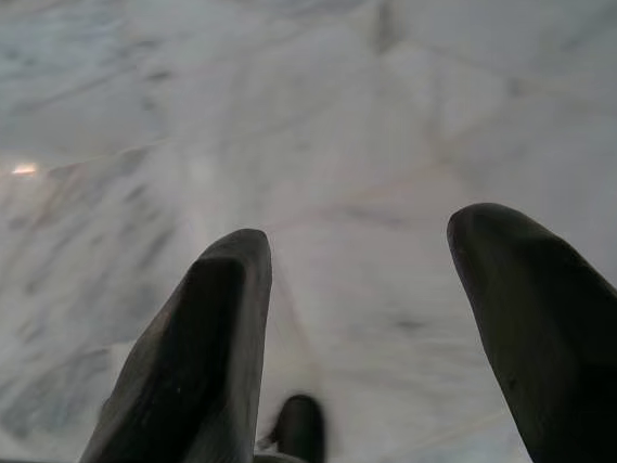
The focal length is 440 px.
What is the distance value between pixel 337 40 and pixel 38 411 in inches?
31.84

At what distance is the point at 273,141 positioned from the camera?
0.803m

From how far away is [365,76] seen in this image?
818 mm

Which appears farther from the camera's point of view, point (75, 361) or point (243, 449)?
point (75, 361)

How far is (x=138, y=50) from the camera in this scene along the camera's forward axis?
85.2 centimetres

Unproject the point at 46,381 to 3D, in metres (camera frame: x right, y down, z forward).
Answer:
(-0.411, 0.235, 0.694)

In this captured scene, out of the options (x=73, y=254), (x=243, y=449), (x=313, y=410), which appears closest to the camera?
(x=243, y=449)

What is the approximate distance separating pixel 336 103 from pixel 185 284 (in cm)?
78.5

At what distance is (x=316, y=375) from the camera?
631 mm

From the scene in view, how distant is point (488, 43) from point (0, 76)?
959mm

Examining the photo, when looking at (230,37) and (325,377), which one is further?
(230,37)

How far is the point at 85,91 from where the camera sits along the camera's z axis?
84.8 centimetres

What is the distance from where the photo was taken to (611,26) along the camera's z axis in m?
0.815

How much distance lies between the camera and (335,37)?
829mm

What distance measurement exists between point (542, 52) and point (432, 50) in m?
0.208

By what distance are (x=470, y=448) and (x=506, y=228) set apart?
1.986ft

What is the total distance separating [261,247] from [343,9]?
2.846ft

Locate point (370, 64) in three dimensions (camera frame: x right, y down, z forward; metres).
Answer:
(0.117, -0.313, 0.820)

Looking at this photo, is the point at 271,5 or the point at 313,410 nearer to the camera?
the point at 313,410

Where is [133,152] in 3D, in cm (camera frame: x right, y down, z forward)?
(-32.2, -14.6, 81.4)

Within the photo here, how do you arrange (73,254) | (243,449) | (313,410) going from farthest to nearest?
(73,254) > (313,410) > (243,449)

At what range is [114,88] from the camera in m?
0.843

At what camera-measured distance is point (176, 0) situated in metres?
0.864
